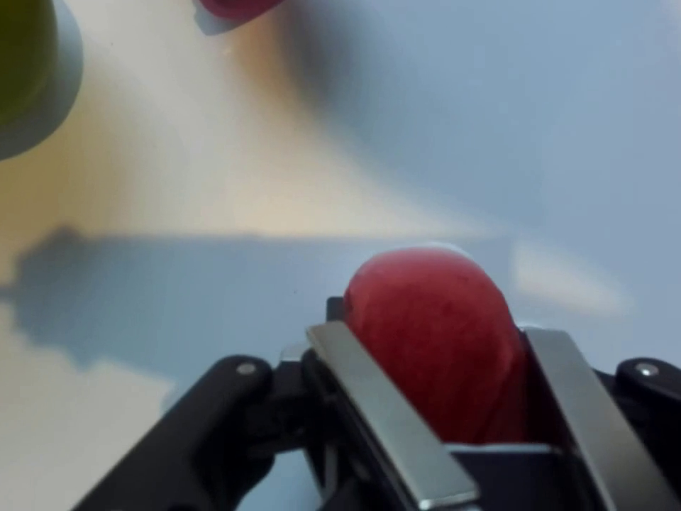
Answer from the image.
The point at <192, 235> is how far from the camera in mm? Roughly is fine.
approximately 179 millimetres

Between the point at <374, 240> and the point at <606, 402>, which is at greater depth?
the point at <374, 240>

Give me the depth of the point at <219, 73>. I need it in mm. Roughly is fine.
approximately 182 millimetres

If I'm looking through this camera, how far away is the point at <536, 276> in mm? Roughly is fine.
approximately 194 millimetres

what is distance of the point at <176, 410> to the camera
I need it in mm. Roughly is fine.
approximately 97 millimetres

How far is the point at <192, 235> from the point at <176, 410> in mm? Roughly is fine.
approximately 92 millimetres

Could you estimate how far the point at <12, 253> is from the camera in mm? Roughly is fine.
approximately 171 millimetres

